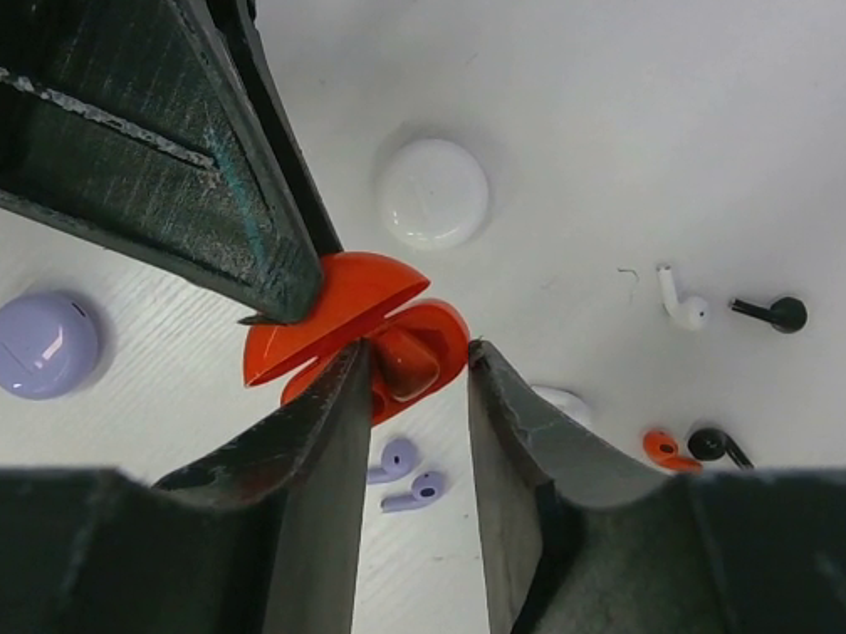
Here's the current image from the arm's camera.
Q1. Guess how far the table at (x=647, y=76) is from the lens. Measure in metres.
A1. ~0.300 metres

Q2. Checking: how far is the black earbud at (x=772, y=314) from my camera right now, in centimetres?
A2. ~29.2 centimetres

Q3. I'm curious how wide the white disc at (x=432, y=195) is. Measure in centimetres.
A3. ~4.9 centimetres

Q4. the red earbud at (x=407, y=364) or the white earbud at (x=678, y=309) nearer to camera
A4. the red earbud

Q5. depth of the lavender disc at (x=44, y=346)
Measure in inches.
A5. ~11.6 inches

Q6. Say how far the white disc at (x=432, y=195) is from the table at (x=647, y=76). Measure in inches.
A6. ~4.5 inches

